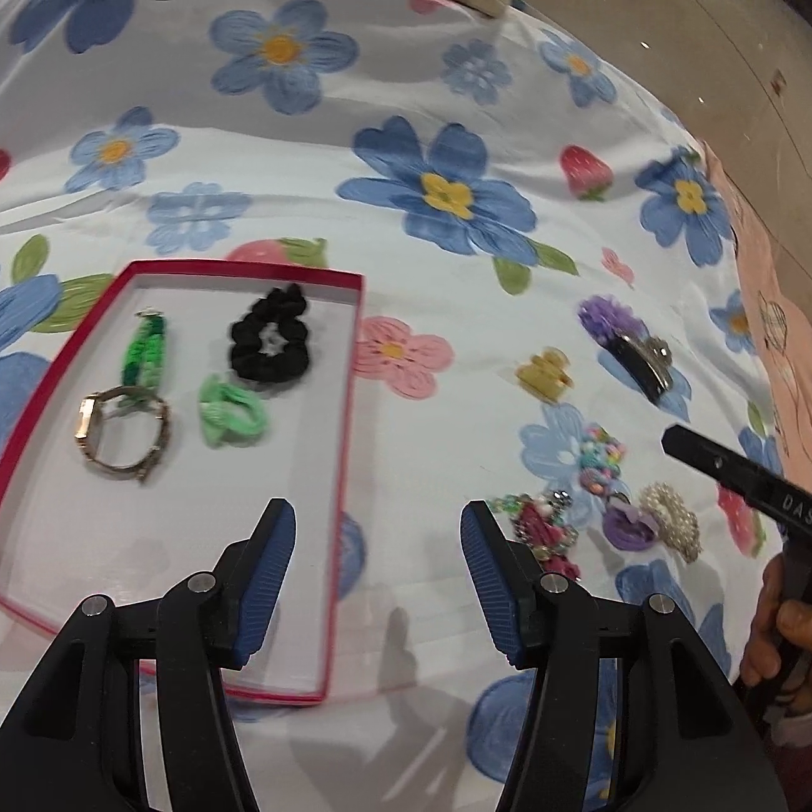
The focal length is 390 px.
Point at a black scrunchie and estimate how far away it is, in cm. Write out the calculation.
Location: (278, 308)
Edge pixels: (230, 335), (308, 332)
Apparent size = √((308 − 230)² + (335 − 332)²) = 78 px
Physical size ≈ 5.4 cm
Distance from the camera = focal length × physical size ÷ apparent size = 390 × 5.4 ÷ 78 = 27.0 cm
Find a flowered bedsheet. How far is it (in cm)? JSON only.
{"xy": [445, 153], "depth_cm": 45.1}
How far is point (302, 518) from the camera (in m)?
0.200
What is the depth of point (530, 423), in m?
0.275
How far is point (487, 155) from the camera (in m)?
0.465
